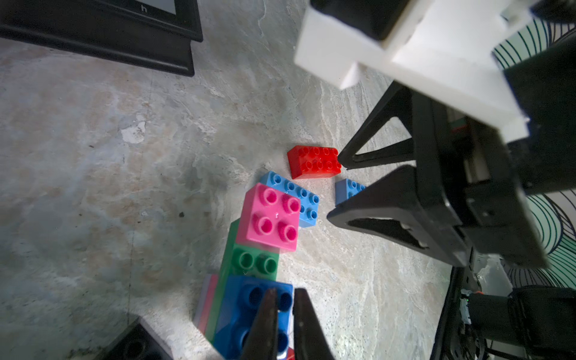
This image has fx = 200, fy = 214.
Query: Which way is the pink square brick at (271, 209) from the hand, and how far along each of the hand's axes, in inches?
Result: 0.3 inches left, 1.0 inches up and 1.2 inches forward
Query: I need the distance between the fingertips and the green brick at (244, 260). I need it in inches.
Result: 1.1 inches
Query: The blue brick at (309, 204), relative to the gripper: left side or right side?
Result: right
Query: Is the blue brick at (309, 204) still farther away than 6 inches along the line the tool tip is pointing?
Result: no
